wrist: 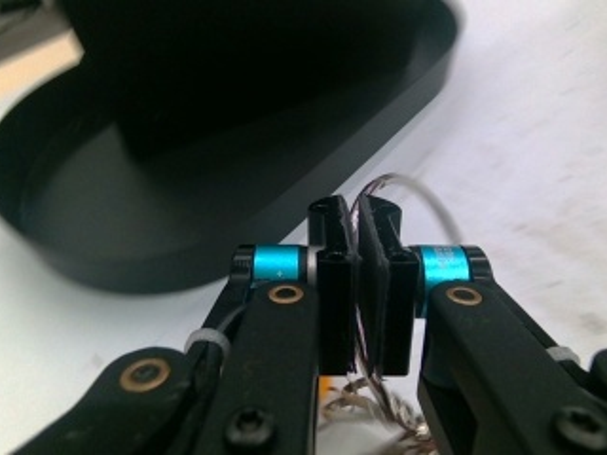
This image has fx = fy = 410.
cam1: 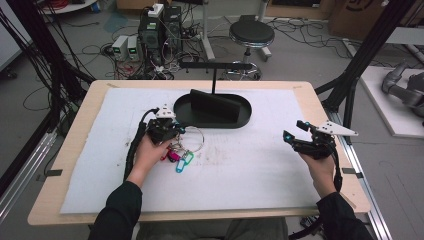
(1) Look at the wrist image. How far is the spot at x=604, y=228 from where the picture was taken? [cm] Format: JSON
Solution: {"answer_cm": 19.4}
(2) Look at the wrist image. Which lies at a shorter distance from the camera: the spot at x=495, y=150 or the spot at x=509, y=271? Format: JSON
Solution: {"answer": "spot at x=509, y=271"}
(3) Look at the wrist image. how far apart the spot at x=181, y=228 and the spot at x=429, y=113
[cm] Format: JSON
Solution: {"answer_cm": 16.0}
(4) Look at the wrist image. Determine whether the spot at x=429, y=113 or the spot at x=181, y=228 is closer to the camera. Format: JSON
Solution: {"answer": "spot at x=181, y=228"}
